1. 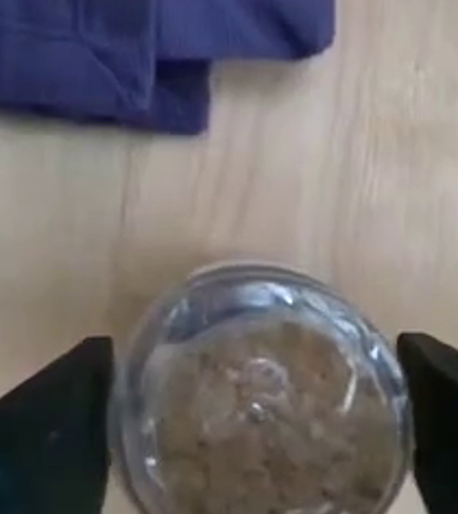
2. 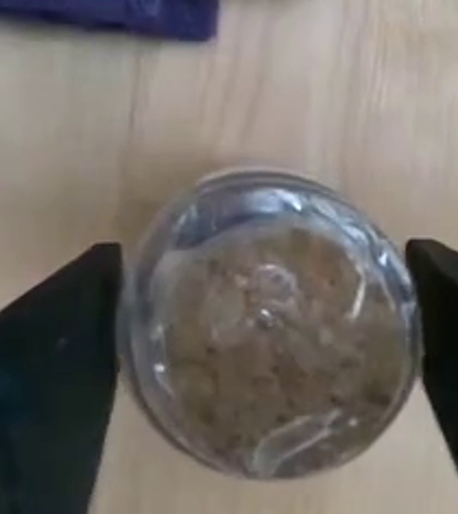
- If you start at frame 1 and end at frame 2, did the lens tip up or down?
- down
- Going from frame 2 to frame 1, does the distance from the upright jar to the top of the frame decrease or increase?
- increase
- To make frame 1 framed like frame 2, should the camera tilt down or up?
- down
